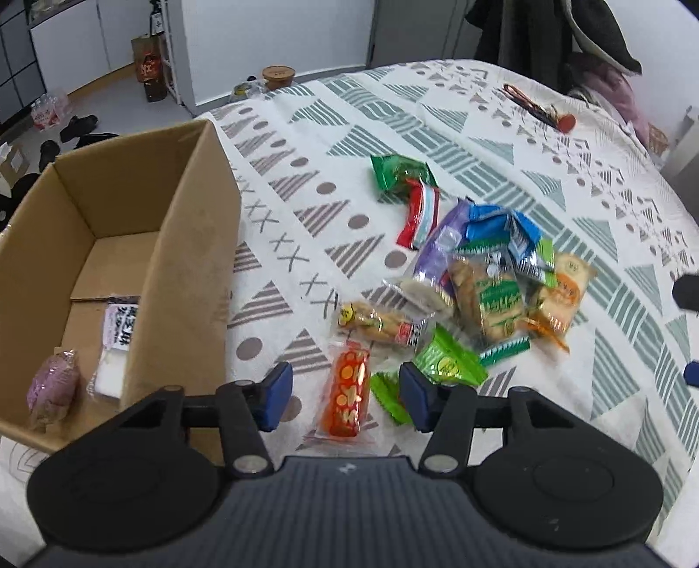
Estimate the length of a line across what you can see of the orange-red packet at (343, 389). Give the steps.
True span ~ 2.2 cm
Edges: (329, 386), (369, 396)
Span in the image = sqrt((369 - 329)**2 + (396 - 386)**2) = 41 px
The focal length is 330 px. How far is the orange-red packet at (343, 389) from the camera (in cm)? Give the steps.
Distance from the camera = focal length * true span / span in the image = 330 * 2.2 / 41 = 17.7 cm
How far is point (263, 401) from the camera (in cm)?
9.6
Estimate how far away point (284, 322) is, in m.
0.21
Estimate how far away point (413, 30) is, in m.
1.07
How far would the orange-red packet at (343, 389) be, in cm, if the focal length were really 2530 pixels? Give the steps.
Distance from the camera = focal length * true span / span in the image = 2530 * 2.2 / 41 = 135.8 cm
